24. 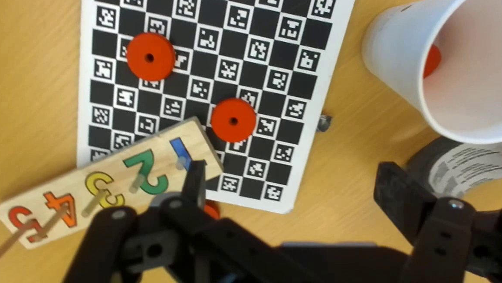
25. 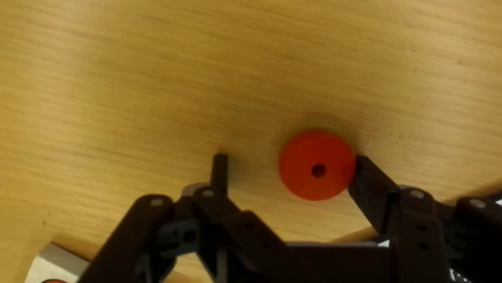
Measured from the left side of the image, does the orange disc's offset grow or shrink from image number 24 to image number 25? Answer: grow
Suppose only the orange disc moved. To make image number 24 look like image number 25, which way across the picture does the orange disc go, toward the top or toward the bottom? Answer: toward the bottom
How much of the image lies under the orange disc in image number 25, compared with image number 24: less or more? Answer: less
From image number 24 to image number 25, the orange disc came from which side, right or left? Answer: left
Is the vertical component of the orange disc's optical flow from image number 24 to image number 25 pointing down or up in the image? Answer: down
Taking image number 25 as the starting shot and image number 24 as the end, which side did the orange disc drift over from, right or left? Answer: right
